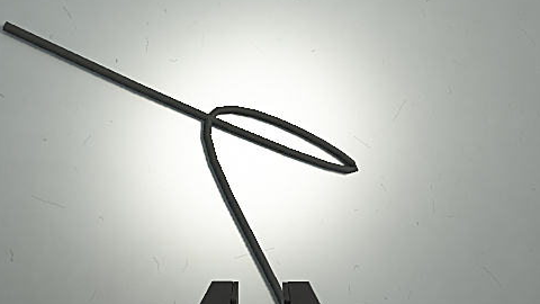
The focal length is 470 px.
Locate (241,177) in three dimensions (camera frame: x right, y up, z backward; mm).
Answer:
(-15, -13, -248)

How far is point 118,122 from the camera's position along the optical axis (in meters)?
0.225

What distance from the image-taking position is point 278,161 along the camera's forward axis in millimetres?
260

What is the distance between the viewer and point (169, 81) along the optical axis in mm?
240

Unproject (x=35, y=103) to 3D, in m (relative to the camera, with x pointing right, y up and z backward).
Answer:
(-0.106, 0.022, -0.211)

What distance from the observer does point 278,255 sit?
0.817 feet

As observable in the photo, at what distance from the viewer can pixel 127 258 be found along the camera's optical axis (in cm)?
21.6

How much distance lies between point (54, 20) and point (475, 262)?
0.284 metres

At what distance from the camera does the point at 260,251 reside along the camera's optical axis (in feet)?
0.788

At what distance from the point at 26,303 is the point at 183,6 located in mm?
161

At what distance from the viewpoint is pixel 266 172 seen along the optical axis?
0.255 m

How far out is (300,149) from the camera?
0.267 metres

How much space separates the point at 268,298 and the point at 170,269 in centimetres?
5.3

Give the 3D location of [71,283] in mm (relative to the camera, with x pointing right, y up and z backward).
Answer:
(-85, -56, -204)

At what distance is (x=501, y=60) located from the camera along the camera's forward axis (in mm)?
362
